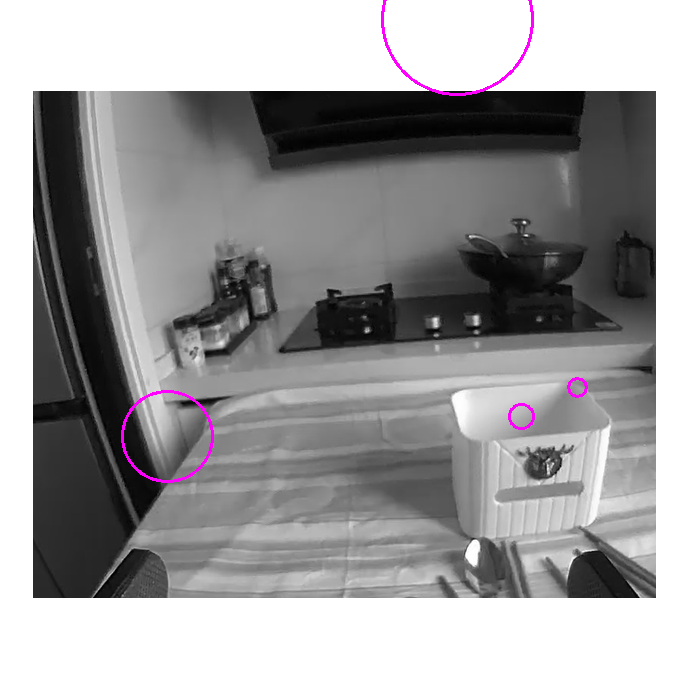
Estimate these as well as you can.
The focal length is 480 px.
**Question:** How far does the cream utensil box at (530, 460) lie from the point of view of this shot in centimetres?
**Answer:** 42.3cm

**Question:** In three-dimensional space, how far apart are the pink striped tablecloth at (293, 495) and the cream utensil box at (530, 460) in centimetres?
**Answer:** 30.7cm

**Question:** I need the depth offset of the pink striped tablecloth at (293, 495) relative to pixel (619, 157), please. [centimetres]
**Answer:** -63.1cm

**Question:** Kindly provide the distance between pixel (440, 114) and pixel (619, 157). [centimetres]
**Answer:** 58.7cm

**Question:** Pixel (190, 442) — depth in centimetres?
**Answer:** 100.5cm

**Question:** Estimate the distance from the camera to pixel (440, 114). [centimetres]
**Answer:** 113.8cm

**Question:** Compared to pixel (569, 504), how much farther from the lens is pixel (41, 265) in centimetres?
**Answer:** 40.8cm

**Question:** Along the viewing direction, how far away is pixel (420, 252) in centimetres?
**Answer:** 139.2cm

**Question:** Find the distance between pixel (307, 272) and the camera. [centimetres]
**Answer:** 144.1cm

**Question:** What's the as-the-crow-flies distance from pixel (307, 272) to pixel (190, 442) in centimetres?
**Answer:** 65.5cm

